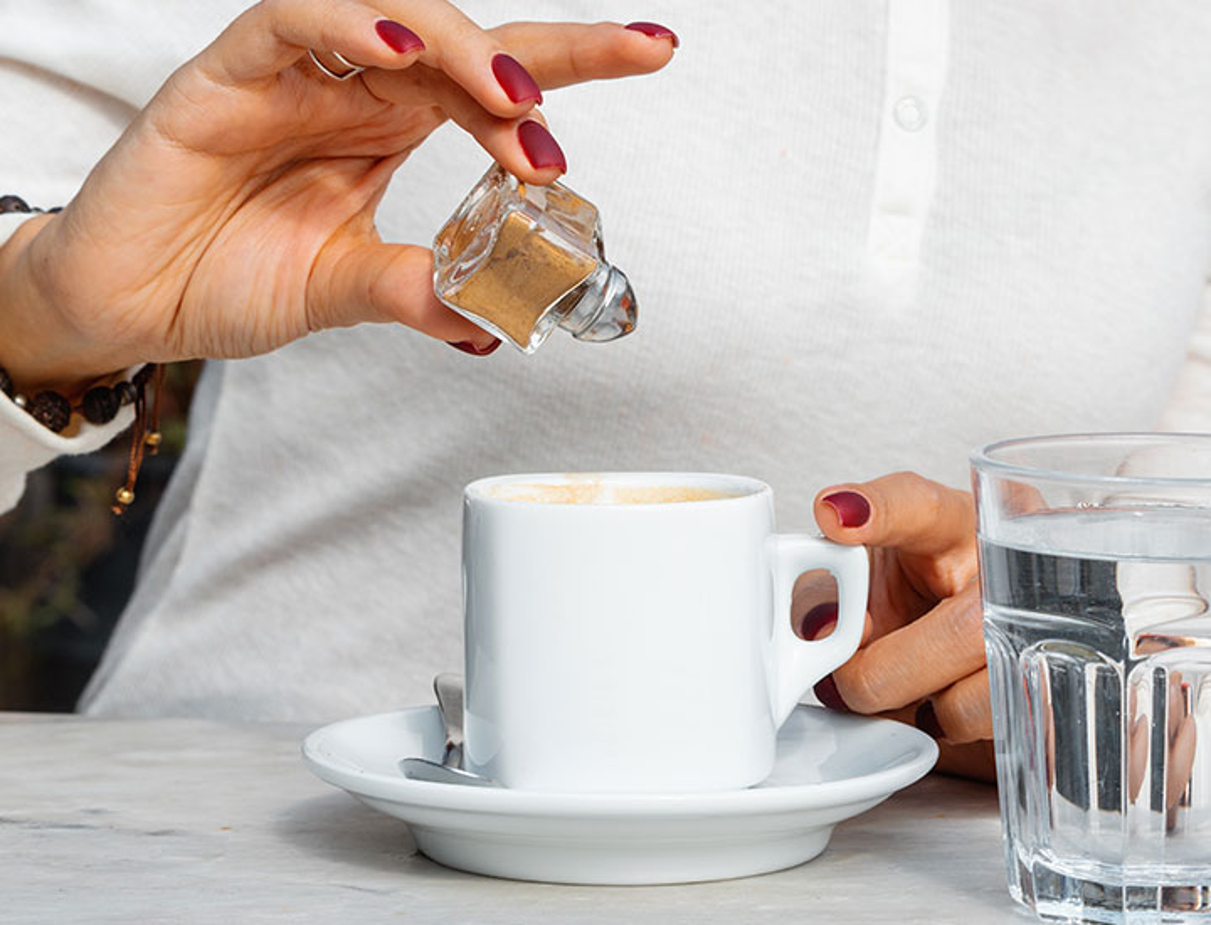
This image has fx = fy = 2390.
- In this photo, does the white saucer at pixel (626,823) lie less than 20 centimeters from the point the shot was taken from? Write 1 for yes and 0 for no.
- 0
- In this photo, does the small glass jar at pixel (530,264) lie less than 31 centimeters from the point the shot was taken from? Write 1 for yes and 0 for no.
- 0
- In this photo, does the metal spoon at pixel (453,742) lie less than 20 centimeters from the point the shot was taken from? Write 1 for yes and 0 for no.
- 0
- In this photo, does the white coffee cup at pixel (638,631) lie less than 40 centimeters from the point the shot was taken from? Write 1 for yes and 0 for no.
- 0
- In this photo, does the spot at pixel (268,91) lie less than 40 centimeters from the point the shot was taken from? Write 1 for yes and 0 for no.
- 0
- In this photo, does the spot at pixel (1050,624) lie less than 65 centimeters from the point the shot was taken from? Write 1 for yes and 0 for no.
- 1
